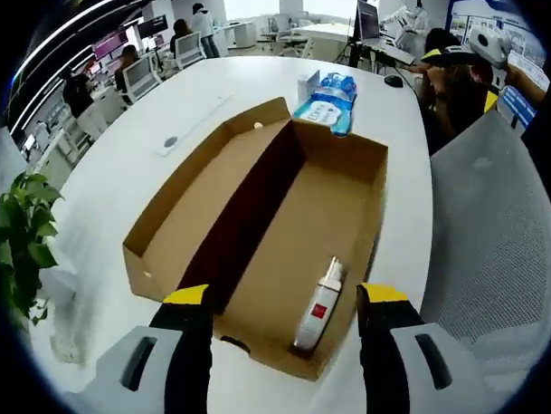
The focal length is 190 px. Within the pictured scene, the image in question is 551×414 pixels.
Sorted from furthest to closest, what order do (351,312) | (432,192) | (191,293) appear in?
1. (432,192)
2. (351,312)
3. (191,293)

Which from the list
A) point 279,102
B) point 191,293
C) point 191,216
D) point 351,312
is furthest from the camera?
point 279,102

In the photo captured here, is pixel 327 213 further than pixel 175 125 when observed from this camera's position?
No

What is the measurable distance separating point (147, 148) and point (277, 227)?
429 millimetres

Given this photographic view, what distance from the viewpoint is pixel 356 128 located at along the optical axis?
0.382 m

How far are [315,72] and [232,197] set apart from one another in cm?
45.7

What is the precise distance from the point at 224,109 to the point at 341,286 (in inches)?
19.51

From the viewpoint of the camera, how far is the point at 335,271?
0.214 m

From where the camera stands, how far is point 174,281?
0.530ft

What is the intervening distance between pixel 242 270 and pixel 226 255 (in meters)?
0.040

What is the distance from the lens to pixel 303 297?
0.731ft

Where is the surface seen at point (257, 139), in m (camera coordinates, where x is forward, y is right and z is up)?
(0.274, -0.028, 0.100)

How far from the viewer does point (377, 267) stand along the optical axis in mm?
232

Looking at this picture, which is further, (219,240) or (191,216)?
(191,216)

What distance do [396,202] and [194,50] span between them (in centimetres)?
327.2

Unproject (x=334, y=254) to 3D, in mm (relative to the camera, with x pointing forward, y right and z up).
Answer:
(247, 80, -65)

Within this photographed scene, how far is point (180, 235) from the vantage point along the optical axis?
0.213m

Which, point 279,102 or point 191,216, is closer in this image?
point 191,216

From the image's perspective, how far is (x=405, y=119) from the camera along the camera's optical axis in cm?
40.3

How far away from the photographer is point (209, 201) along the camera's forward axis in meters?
0.227

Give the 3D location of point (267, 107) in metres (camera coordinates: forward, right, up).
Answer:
(0.279, -0.015, 0.160)

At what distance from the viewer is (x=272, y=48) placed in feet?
9.862

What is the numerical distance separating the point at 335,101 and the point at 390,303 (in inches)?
17.10
